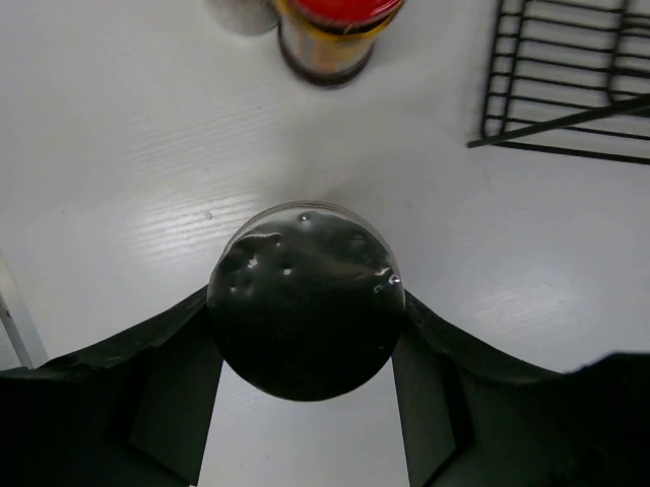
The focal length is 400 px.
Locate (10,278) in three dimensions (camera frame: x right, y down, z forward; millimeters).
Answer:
(-238, 24, 299)

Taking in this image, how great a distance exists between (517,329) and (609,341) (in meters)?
0.09

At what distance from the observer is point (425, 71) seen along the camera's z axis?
295 mm

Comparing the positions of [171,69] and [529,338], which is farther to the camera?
[529,338]

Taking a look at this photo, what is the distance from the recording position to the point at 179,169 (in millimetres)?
294

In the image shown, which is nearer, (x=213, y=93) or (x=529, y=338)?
(x=213, y=93)

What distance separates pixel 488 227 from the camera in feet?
1.04

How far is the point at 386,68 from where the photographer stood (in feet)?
0.96

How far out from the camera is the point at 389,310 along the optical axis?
11.0cm

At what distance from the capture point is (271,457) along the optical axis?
33.7 cm

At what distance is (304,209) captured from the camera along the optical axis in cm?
10.9

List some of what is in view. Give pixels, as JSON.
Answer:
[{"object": "red lid", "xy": [340, 8]}]

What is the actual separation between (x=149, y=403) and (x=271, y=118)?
0.25 m

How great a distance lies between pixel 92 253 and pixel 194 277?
78mm

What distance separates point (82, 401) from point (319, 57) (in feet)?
0.70

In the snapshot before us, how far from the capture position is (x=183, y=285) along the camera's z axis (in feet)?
1.01

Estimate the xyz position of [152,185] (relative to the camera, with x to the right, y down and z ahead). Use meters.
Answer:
(-0.128, -0.046, 0.294)

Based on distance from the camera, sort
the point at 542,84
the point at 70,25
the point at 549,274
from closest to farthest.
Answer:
the point at 70,25, the point at 542,84, the point at 549,274
